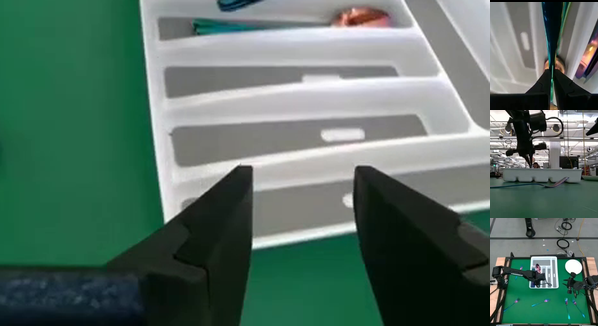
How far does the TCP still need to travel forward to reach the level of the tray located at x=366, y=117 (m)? 0.252
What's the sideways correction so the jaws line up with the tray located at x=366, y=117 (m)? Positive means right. +0.081
